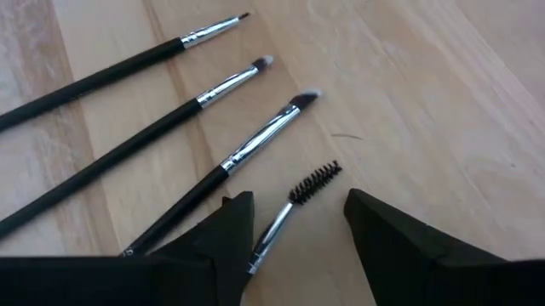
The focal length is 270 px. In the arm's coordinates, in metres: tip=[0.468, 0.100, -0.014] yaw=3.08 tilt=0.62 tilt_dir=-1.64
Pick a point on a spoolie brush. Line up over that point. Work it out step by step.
Spoolie brush: at (294, 202)
Spot straight below the gripper: (300, 200)
Gap right in the image ≈ -0.003 m
Gap up in the image ≈ -0.001 m
Image right, in the arm's axes = (cos(yaw), sin(yaw)) = (cos(3.08), sin(3.08)) = (-0.998, 0.062)
Image up, in the arm's axes = (-sin(yaw), cos(yaw)) = (-0.062, -0.998)
Move = gap right × image right + gap up × image up = -0.003 × (-0.998, 0.062) + (-0.001) × (-0.062, -0.998) = (0.003, 0.001) m
New position = tip + move = (0.468, 0.100) + (0.003, 0.001) = (0.471, 0.101) m
Length of the move = √(0.003² + 0.001²) = 0.003 m
Lined up before moving (within 0.02 m)? 0.003 < 0.02, so yes
